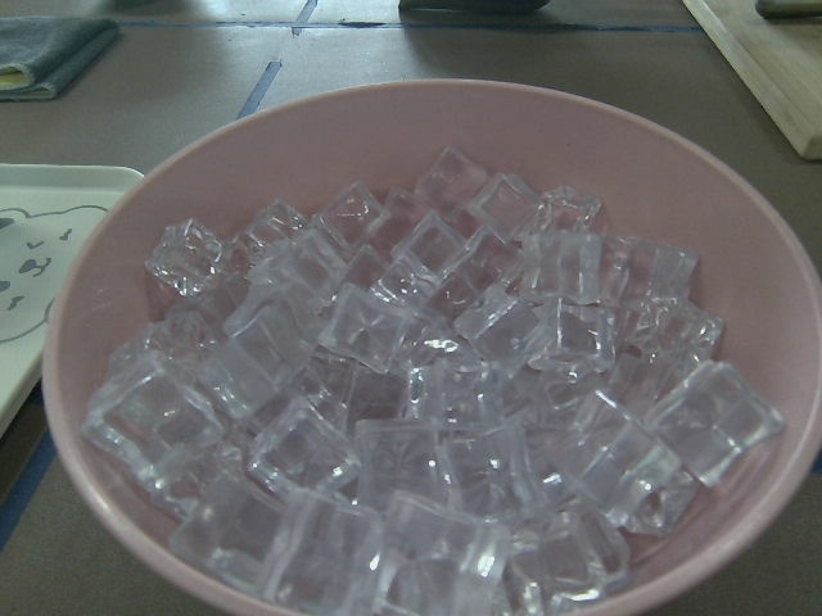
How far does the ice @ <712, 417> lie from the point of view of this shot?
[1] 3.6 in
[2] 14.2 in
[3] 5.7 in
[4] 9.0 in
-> 3
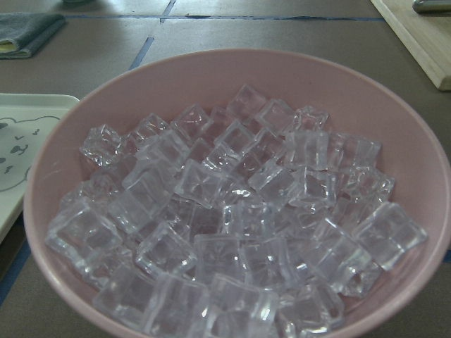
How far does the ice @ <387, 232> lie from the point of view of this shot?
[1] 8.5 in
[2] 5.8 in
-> 2
